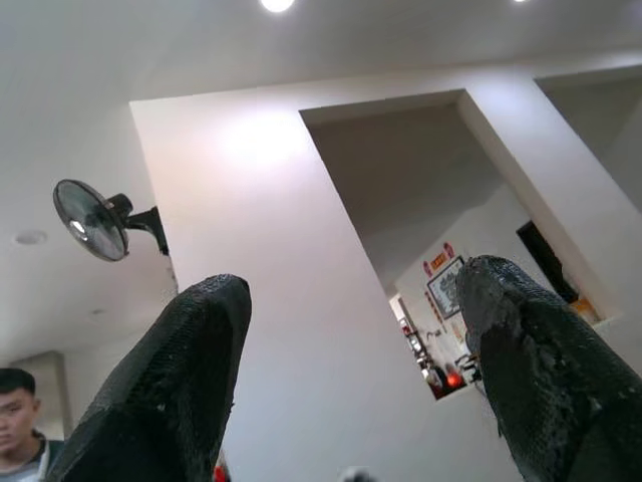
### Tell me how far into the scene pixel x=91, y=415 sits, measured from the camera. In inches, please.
2.3 inches.

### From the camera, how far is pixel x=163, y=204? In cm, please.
95.2 centimetres.

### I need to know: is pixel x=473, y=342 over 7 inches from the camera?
Nope.

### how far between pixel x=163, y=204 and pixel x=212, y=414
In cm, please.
95.5 centimetres.

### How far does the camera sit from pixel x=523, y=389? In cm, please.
7.0 centimetres.

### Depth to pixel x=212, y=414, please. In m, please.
0.074 metres.

